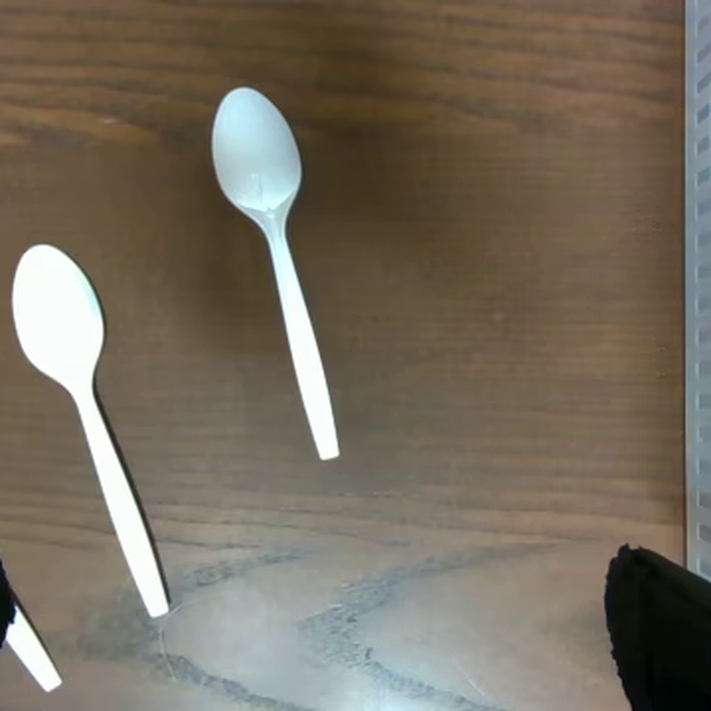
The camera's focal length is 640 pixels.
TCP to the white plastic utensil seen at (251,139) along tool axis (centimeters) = 22.6
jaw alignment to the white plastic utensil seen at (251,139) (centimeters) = 2.1 to the left; 3.4 up
